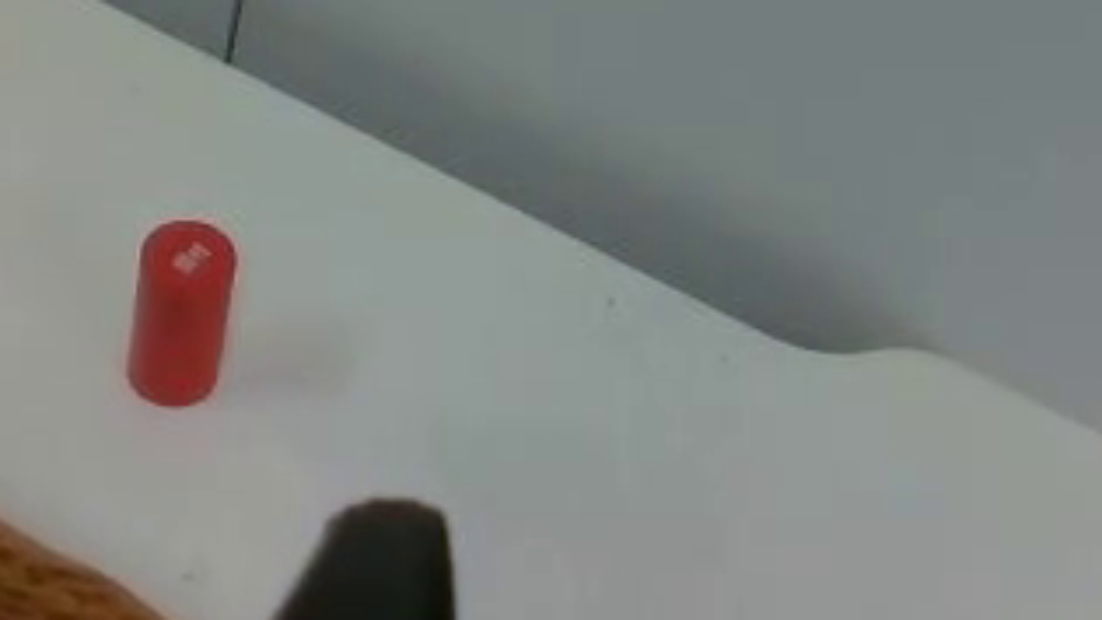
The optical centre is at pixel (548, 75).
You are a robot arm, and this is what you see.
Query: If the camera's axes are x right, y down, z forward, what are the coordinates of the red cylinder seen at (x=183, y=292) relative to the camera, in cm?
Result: -10.9, 6.5, 63.7
